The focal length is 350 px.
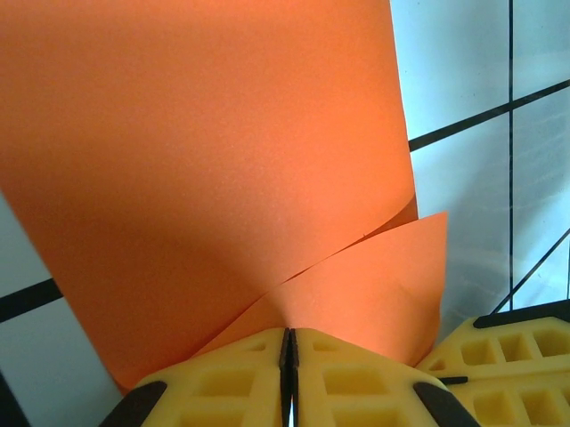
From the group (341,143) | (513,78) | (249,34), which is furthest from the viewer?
(513,78)

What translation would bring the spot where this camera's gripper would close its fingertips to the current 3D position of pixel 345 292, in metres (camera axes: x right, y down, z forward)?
(0.017, -0.011, 0.013)

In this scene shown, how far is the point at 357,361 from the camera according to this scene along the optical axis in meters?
0.071

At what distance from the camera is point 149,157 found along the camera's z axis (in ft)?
0.221

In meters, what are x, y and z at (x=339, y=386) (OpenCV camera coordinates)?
(0.012, 0.035, 0.072)

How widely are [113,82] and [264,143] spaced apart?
0.034 metres

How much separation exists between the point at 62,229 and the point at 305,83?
6.2cm

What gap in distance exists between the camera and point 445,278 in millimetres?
145

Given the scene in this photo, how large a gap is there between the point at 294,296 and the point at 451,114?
0.302 ft

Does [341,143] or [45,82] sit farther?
[341,143]

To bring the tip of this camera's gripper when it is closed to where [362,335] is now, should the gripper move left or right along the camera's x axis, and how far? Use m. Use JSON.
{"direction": "right", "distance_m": 0.024}

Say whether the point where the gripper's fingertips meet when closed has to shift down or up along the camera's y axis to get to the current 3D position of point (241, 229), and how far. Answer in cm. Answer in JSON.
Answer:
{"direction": "up", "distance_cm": 3.1}

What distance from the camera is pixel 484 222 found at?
160 mm

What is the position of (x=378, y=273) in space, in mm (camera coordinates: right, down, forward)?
(31, 19, 116)

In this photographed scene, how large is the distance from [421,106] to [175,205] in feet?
0.296

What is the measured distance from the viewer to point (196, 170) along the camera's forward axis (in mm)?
74

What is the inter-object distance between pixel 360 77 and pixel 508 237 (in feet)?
0.435

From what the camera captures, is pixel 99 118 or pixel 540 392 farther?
pixel 540 392

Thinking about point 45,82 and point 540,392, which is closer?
point 45,82

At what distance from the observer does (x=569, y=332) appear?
4.58 inches

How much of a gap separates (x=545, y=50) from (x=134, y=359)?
0.224m

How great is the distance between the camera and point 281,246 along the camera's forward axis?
90 mm

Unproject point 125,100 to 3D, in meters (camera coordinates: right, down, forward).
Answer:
(-0.029, -0.021, 0.063)

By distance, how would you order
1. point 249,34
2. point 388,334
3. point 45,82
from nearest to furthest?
point 45,82 → point 249,34 → point 388,334

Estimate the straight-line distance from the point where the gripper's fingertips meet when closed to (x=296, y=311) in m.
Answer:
0.009

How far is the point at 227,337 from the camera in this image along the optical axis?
0.274ft

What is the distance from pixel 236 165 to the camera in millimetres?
79
